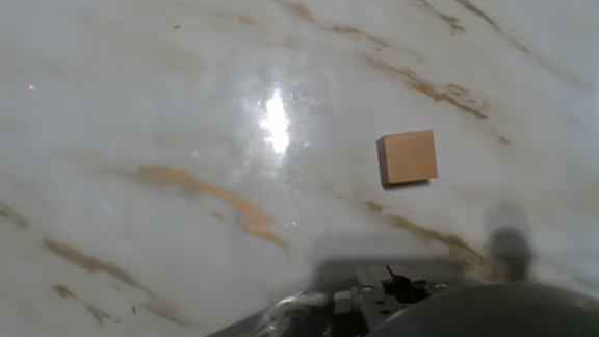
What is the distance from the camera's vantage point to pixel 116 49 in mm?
314

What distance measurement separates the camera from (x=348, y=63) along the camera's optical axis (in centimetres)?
31.6

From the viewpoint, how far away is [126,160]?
0.311 meters

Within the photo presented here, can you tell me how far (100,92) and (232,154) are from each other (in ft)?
0.313

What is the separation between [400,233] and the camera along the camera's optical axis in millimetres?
310

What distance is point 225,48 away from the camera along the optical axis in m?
0.315

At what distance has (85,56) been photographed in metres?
0.314

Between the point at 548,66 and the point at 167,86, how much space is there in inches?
10.08

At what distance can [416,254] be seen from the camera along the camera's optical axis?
0.310m

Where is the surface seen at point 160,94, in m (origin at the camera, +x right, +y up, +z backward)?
(-0.092, 0.049, -0.313)

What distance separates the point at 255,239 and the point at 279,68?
115 mm

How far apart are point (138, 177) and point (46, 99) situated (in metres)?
0.079

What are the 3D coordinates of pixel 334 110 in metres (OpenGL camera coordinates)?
(0.023, 0.039, -0.314)

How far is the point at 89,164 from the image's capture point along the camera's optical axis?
1.017 feet

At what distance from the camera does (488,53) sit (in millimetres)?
318

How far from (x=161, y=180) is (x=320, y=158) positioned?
10.5 cm

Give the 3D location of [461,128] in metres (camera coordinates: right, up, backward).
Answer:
(0.108, 0.027, -0.315)

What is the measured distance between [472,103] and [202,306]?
0.223 m
